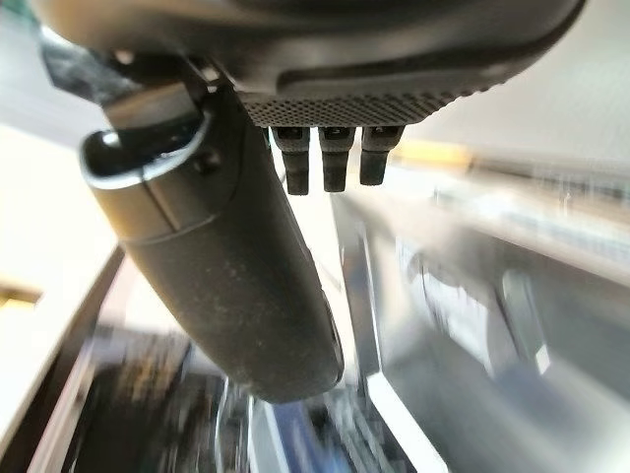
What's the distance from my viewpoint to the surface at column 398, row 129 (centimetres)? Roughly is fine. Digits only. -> 11
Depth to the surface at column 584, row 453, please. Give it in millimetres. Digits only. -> 229
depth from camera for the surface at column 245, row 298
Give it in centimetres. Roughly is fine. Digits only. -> 7
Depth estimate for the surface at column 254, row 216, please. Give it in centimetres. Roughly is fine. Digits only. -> 6
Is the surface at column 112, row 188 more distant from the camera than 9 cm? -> no
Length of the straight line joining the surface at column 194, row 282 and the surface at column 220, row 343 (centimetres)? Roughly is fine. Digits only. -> 2
